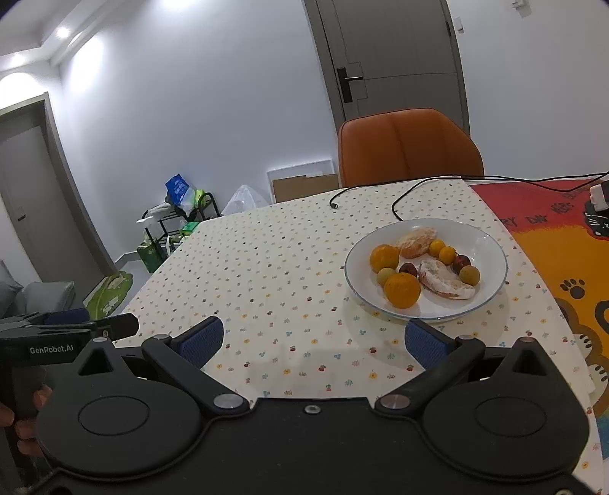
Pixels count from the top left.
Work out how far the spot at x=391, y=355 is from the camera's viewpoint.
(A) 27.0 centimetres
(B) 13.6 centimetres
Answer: (A)
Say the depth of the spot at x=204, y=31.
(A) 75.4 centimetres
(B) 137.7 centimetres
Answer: (B)
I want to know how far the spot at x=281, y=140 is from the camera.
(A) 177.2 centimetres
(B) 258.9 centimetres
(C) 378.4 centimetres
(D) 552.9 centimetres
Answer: (A)
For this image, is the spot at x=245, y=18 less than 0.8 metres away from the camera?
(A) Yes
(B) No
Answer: (B)
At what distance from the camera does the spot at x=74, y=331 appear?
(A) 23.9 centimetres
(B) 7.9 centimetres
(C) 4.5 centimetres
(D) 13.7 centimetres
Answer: (D)
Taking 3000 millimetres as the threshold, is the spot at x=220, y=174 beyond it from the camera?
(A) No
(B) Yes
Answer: (A)
